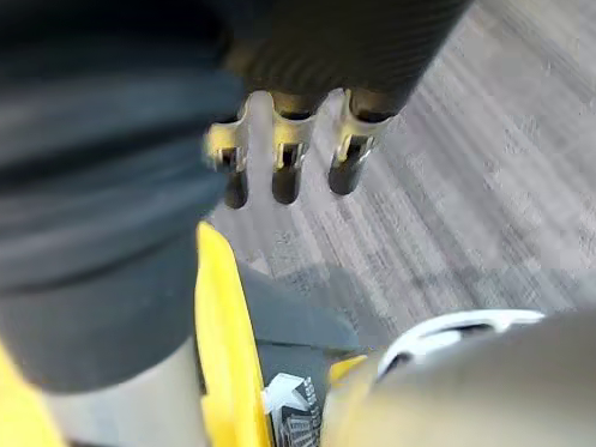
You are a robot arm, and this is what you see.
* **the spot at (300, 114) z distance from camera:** 11.9cm
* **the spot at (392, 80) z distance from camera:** 8.6cm
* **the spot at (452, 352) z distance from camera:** 9.8cm
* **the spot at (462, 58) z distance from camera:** 66.6cm
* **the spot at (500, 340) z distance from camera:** 8.3cm
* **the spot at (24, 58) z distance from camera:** 3.7cm
